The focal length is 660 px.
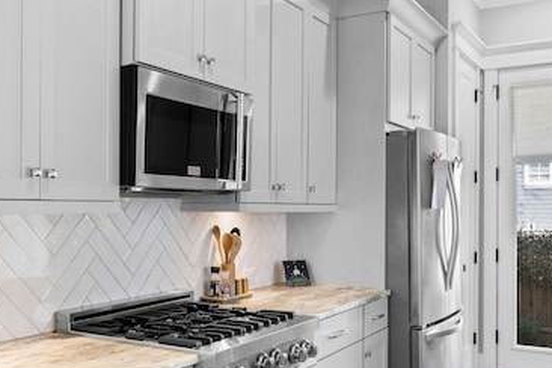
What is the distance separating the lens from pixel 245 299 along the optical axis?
3281 mm

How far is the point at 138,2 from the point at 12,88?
0.60m

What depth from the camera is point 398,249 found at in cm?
370

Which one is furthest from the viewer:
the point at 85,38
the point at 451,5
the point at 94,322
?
the point at 451,5

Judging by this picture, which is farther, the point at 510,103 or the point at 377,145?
the point at 510,103

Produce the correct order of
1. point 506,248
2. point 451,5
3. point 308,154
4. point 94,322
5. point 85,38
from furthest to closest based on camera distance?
point 506,248, point 451,5, point 308,154, point 94,322, point 85,38

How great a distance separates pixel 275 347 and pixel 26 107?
49.7 inches

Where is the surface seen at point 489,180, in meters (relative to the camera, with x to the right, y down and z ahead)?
(1.71, -0.03, 5.39)

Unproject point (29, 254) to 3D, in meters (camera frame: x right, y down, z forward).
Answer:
(-0.87, 0.25, 2.27)

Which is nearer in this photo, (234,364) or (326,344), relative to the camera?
(234,364)

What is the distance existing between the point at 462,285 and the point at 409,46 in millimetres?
1674

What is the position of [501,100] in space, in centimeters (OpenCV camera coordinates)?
(180, -67, 540)

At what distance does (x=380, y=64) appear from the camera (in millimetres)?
3771

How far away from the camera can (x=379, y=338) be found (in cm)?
360

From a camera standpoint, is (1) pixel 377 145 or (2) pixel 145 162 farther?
(1) pixel 377 145

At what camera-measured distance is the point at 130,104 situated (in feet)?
7.26

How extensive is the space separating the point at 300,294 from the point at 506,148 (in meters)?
2.67

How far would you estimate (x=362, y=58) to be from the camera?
3.84 meters

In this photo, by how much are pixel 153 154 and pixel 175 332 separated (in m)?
0.64

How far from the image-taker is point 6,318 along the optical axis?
7.11ft

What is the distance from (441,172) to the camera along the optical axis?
12.4 ft

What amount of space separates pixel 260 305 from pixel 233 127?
928 mm

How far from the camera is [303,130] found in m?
3.55
